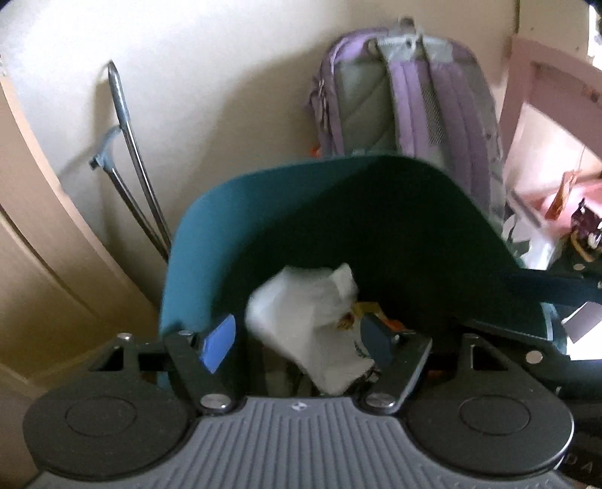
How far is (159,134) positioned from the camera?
42.7cm

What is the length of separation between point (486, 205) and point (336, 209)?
0.284 meters

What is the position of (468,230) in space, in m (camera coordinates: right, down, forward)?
(0.132, -0.018, 0.190)

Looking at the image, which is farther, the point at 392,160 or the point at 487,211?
the point at 487,211

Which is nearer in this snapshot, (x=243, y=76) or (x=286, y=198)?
(x=286, y=198)

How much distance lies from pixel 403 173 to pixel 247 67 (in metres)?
0.324

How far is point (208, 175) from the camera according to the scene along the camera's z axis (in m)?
0.514

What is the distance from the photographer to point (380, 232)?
291 millimetres

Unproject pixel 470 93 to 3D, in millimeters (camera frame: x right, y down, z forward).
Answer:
(271, -252, 330)

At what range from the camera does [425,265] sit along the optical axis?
0.257 meters

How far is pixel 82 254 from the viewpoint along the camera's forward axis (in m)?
0.434

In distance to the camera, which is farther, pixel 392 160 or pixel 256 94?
pixel 256 94

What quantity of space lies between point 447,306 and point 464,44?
529 millimetres

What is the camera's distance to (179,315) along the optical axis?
0.166 meters

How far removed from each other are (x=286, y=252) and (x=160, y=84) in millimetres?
354

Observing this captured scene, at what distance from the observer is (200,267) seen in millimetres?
217

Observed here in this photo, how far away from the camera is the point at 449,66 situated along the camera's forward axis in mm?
325

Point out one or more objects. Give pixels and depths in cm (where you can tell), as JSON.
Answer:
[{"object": "teal bin", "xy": [211, 233], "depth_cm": 23.2}, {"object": "crumpled white plastic bag", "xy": [301, 320]}]
